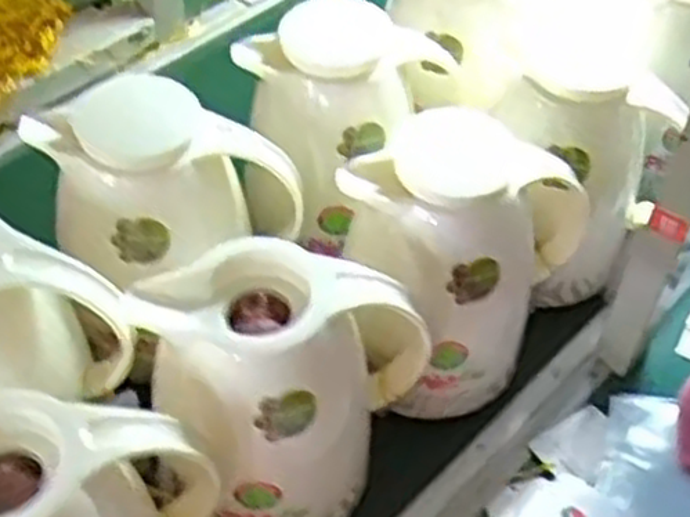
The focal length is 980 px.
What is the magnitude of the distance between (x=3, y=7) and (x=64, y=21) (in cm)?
5.9

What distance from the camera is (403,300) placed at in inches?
23.78

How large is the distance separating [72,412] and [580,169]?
40.2 centimetres

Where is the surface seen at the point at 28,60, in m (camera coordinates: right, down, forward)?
(-0.304, -0.191, 0.944)

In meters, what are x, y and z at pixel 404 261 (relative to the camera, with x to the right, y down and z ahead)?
(0.040, 0.002, 0.658)

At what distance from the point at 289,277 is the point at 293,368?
6.2 centimetres

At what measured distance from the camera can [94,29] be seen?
996 millimetres

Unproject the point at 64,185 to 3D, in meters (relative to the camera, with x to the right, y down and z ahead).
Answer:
(-0.191, -0.050, 0.670)

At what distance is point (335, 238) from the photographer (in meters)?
0.783

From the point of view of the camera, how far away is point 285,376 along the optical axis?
0.561 m

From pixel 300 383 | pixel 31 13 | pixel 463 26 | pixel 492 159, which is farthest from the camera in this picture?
pixel 31 13

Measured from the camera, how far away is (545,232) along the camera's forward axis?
742 mm

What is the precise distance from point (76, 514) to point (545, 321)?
0.450m

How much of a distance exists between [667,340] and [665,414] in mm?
77

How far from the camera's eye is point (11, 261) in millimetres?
583

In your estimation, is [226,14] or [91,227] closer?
[91,227]

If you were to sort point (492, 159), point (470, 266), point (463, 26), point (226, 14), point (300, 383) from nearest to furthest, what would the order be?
point (300, 383)
point (470, 266)
point (492, 159)
point (463, 26)
point (226, 14)

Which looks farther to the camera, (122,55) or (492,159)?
(122,55)

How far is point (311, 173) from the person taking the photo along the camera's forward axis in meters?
0.748

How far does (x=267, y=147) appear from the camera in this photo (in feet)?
2.248

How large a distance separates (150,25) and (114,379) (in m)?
0.487

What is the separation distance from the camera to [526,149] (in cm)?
68.4

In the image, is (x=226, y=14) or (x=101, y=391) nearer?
(x=101, y=391)
